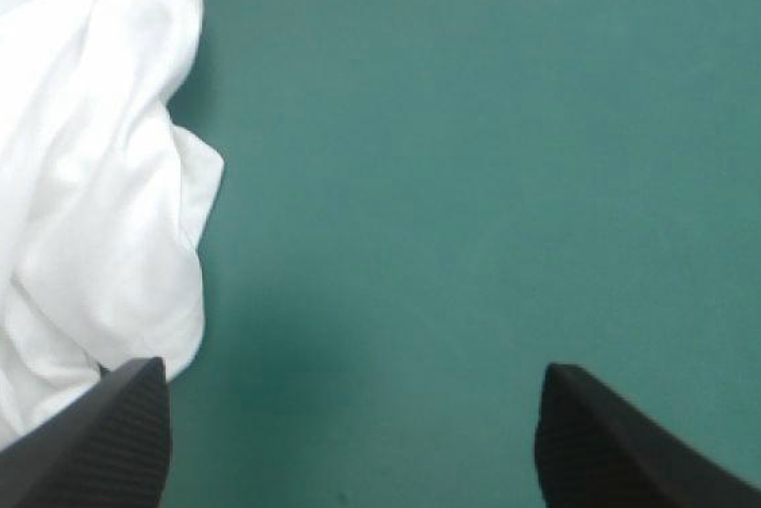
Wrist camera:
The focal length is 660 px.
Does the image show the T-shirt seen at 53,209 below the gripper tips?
No

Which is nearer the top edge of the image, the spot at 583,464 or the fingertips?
The fingertips

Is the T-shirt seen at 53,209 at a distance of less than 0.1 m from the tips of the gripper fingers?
No

